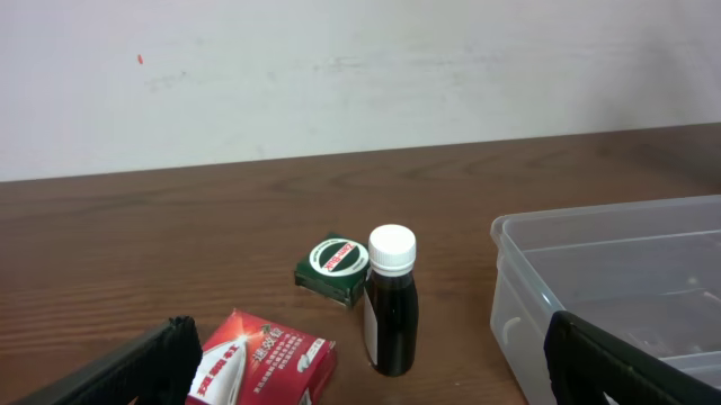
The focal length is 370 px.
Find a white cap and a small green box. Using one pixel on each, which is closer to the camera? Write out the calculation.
White cap: pixel (391, 243), depth ≈ 22.5 cm
Small green box: pixel (331, 270), depth ≈ 33.5 cm
Compare the depths: 22.5 < 33.5
Answer: white cap
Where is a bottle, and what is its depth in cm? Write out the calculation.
Pixel: (391, 296)
Opposite edges: (364, 300), (417, 300)
Size in the image = 417 − 364 = 53 px
Actual size ≈ 3.6 cm
Distance from the camera = focal length × actual size / size in the image = 370 × 3.6 / 53 = 25.1 cm
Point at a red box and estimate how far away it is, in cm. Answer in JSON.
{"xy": [266, 366], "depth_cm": 24.0}
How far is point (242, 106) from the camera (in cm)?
55.1
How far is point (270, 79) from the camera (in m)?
0.536
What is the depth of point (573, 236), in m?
0.264
